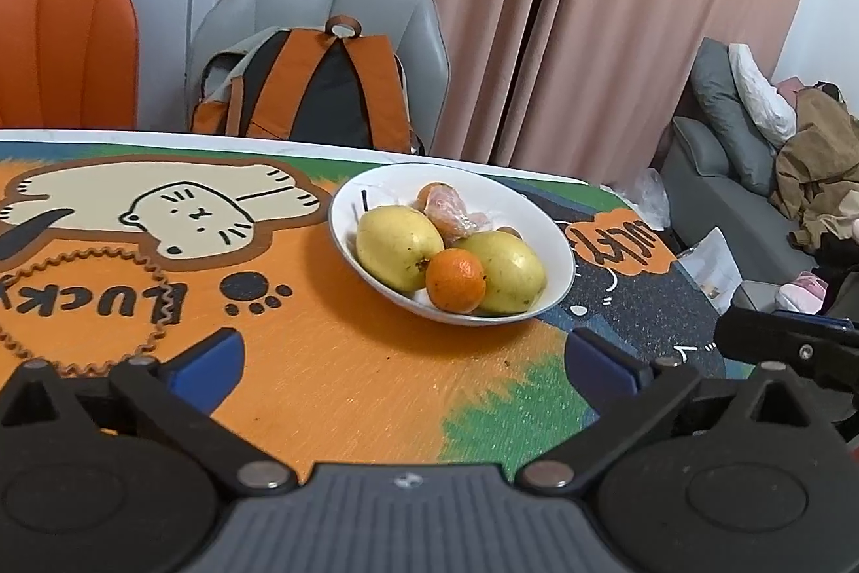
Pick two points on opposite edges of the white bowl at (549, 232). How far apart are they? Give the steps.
Real size ≈ 19.9 cm
Edge pixels: (332, 199), (567, 291)
Apparent size = √((567 - 332)² + (291 - 199)²) = 252 px
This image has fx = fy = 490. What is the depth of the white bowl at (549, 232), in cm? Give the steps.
Depth = focal length × real size / apparent size = 490 × 19.9 / 252 = 38.7 cm
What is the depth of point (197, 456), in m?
0.06
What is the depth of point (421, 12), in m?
0.83
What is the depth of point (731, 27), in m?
1.72
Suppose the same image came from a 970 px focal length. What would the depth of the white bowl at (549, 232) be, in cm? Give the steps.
Depth = focal length × real size / apparent size = 970 × 19.9 / 252 = 76.6 cm
